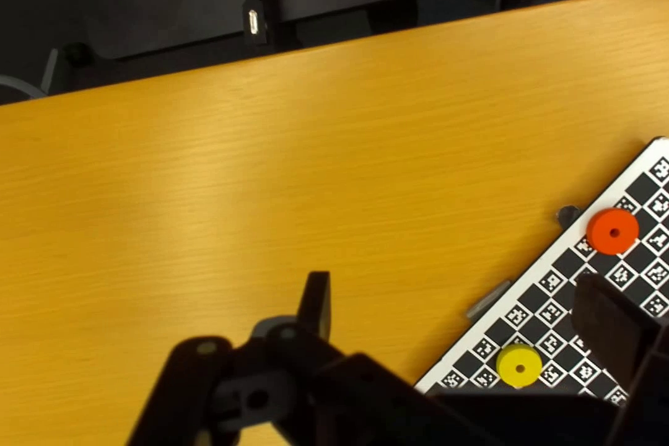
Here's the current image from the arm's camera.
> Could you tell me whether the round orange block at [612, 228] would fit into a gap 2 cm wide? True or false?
false
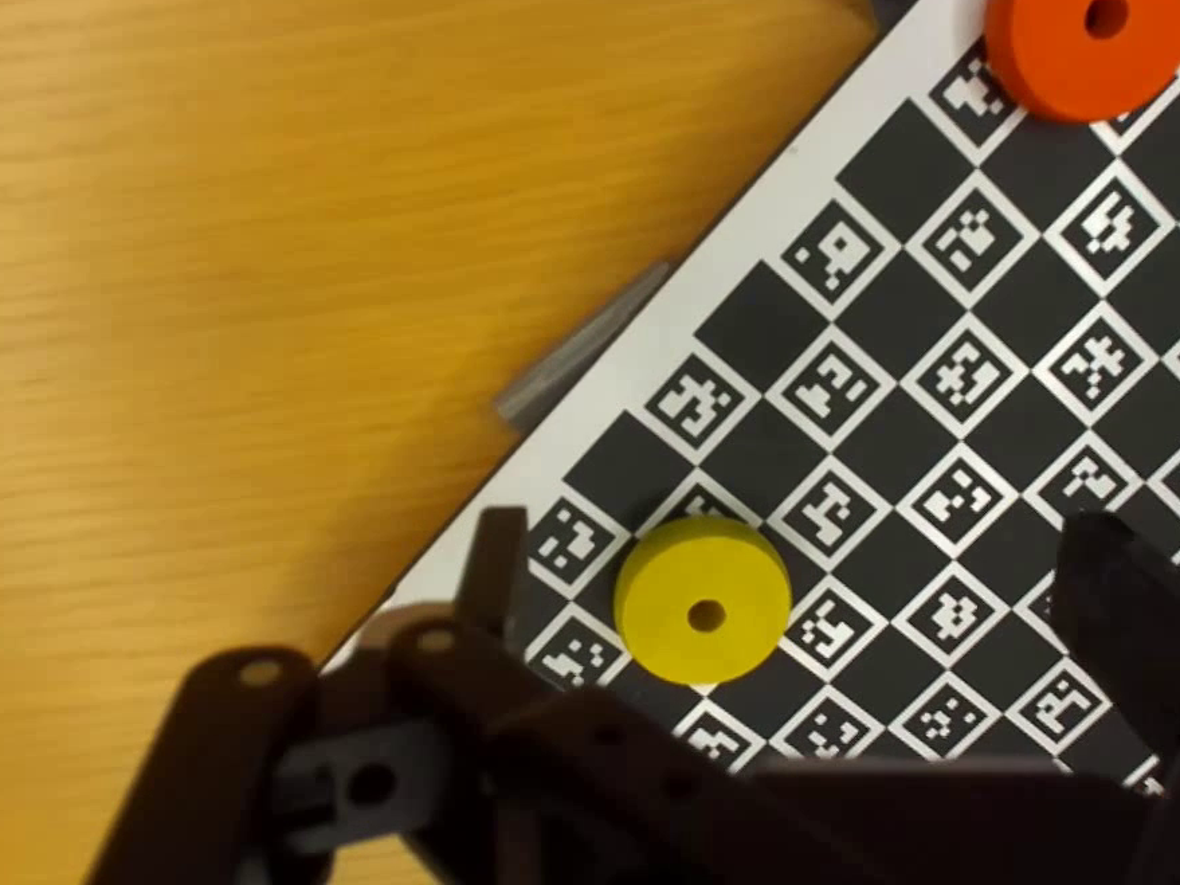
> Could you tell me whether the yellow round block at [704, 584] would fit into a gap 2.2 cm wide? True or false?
false
